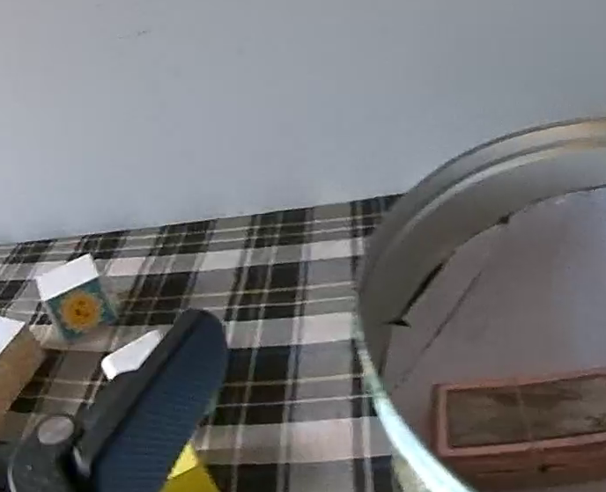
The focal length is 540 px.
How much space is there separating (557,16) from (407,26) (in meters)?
0.100

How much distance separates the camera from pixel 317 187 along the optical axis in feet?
1.202

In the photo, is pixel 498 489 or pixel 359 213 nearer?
pixel 498 489

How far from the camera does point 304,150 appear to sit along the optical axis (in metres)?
0.354

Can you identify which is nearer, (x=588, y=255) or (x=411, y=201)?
(x=411, y=201)

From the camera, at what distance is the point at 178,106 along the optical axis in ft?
1.127

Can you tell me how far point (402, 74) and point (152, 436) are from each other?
11.36 inches

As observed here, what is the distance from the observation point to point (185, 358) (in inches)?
3.79

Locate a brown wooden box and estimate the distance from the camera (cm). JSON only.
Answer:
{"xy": [537, 426], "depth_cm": 15.9}

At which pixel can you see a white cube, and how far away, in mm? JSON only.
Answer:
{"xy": [77, 297], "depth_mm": 283}

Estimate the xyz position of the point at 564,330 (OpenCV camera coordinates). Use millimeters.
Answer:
(113, 41, 218)

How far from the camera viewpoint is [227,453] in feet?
0.694

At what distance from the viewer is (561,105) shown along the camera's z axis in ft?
1.068

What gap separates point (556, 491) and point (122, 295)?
0.260 m

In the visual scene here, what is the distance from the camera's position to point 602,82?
1.029ft

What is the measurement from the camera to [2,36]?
1.066ft

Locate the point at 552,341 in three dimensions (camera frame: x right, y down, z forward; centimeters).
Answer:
(10.6, 4.5, 21.5)

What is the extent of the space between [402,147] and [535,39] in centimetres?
11.4

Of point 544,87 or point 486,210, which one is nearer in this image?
point 486,210
